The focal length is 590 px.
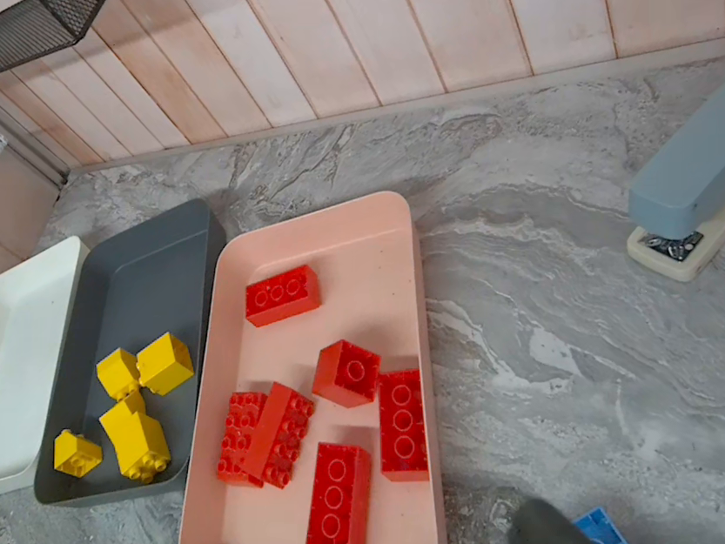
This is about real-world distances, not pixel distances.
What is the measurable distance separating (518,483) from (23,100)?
0.761 meters

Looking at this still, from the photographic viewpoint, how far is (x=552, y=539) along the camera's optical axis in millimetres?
97

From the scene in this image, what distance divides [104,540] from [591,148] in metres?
0.497

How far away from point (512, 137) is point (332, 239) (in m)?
0.169

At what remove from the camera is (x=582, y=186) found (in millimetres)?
468

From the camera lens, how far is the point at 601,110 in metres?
0.492

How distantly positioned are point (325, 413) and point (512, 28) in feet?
1.125

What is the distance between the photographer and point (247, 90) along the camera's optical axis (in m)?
0.647

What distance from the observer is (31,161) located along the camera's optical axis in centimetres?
83.0

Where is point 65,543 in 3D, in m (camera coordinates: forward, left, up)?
(0.512, 0.271, -0.231)

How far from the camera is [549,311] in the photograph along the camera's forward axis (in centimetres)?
43.7

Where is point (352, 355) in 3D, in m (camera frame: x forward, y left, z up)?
(0.435, 0.012, -0.054)

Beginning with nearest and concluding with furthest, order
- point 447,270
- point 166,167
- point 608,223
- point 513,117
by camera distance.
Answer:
point 608,223 < point 447,270 < point 513,117 < point 166,167

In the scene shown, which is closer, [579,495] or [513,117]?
[579,495]

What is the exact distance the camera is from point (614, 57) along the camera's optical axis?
535 millimetres

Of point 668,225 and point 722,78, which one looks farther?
point 722,78

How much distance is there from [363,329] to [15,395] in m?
0.441

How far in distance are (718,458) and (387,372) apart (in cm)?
17.9

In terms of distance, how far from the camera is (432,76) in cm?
58.4

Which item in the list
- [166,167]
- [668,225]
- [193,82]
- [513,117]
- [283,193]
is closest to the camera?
[668,225]

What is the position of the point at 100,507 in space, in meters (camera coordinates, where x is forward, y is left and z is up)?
(0.514, 0.239, -0.199)

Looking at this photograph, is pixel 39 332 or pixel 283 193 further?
pixel 39 332

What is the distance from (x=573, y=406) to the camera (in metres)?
0.404
